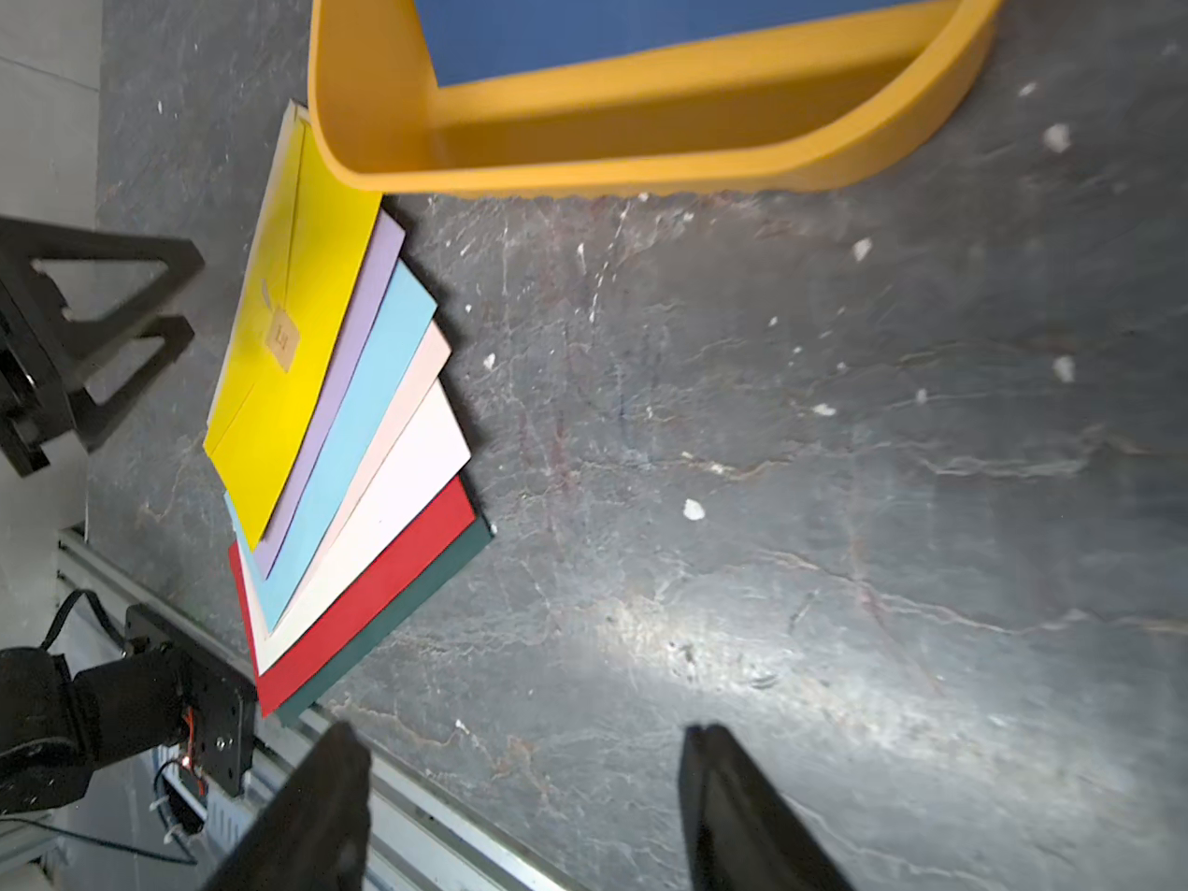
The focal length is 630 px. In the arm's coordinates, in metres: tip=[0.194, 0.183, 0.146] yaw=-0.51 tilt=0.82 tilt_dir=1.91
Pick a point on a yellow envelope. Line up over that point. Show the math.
Yellow envelope: pixel (315, 224)
Going straight down, the gripper lands at: (808, 576)
Offset right in the image ≈ -0.274 m
Offset up in the image ≈ 0.155 m
Image right, in the arm's axes = (cos(yaw), sin(yaw)) = (cos(-0.51), sin(-0.51)) = (0.873, -0.488)
Image up, in the arm's axes = (-sin(yaw), cos(yaw)) = (0.488, 0.873)
Move = offset right · image right + offset up · image up = -0.274 · (0.873, -0.488) + 0.155 · (0.488, 0.873) = (-0.164, 0.269) m
Target = tip + move = (0.194, 0.183) + (-0.164, 0.269) = (0.030, 0.452) m
Distance to move = √((-0.164)² + 0.269²) = 0.315 m
Already lined up (within 0.02 m)? 0.315 ≥ 0.02, so no
